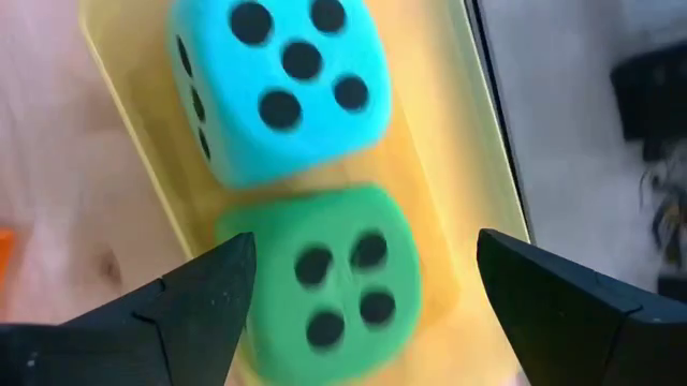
Query: Which would the camera see as farther away: the spot at (146, 156) or the shallow yellow plastic tray at (451, 128)?
A) the spot at (146, 156) B) the shallow yellow plastic tray at (451, 128)
Result: B)
Query: What distance separates the spot at (146, 156) from the shallow yellow plastic tray at (451, 128)?
A) 8.6 inches B) 13.3 inches
Result: A)
Query: How far do you reckon the spot at (71, 351) is from the spot at (120, 197)?
A) 1.3 inches B) 2.9 inches C) 6.2 inches
Result: C)
